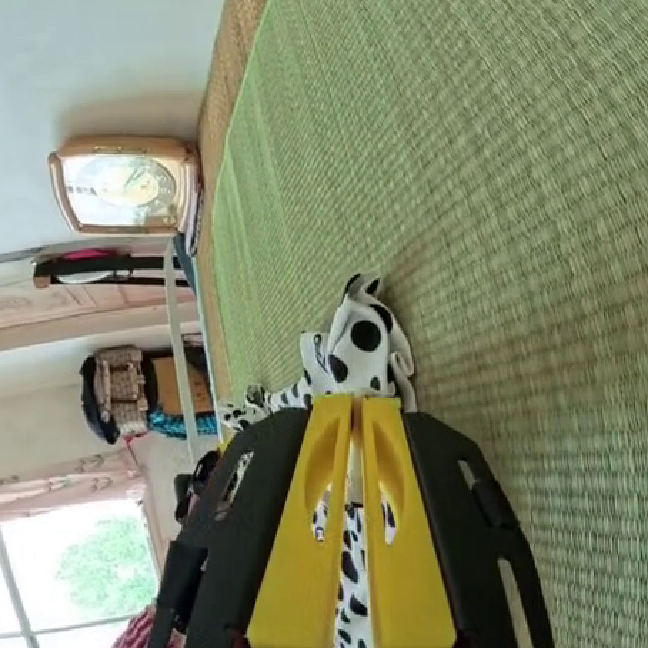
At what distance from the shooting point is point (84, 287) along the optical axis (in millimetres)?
1742

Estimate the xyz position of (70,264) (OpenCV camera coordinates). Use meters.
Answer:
(-0.933, -0.254, 1.353)

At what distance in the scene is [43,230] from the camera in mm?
1183

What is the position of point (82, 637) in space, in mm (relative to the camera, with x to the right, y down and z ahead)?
(-2308, 2665, 2549)

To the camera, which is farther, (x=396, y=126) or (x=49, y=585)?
(x=49, y=585)

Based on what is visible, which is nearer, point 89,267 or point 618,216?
point 618,216

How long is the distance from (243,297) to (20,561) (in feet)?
12.293

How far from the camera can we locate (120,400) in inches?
92.54

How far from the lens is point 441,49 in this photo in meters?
0.189

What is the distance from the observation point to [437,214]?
0.680 feet

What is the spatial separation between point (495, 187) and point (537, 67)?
56mm

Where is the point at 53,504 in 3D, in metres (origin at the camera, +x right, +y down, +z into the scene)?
(-2.207, 1.311, 2.606)

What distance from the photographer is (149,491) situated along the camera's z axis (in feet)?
9.722

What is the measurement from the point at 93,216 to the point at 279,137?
3.177 ft

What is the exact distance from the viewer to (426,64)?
20.3 cm

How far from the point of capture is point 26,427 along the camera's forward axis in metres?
2.746

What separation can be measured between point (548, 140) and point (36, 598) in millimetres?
4317

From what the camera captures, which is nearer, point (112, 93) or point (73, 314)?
point (112, 93)

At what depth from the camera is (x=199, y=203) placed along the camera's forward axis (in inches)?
40.57

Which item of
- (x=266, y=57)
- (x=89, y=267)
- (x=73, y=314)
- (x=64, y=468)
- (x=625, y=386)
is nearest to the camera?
(x=625, y=386)

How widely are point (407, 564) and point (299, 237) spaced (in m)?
0.369

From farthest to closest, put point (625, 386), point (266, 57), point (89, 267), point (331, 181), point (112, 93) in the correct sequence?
point (89, 267)
point (112, 93)
point (266, 57)
point (331, 181)
point (625, 386)

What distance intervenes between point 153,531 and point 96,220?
2.775 meters
